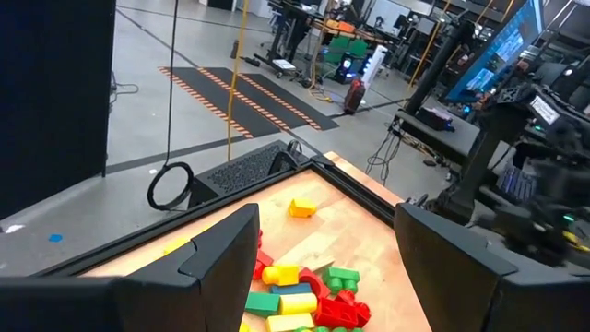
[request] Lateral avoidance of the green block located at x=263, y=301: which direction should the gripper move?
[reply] right
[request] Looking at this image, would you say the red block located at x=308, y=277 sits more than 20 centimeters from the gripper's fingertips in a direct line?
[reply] yes
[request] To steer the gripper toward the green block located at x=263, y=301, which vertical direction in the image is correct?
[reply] down
